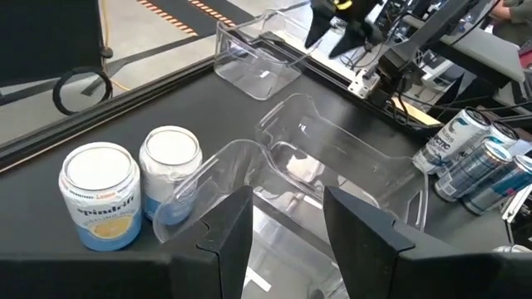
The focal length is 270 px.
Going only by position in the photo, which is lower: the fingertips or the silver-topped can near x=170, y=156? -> In the photo, the fingertips appear lower than the silver-topped can near x=170, y=156.
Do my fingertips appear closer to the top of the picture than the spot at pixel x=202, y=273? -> Yes.
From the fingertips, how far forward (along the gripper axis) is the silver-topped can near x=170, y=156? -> Still 15.8 cm.
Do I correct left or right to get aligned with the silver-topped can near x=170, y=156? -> Left, that's it.
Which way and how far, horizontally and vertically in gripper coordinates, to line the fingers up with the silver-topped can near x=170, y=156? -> It's 11.0 cm left and 4.2 cm down in the gripper's frame.
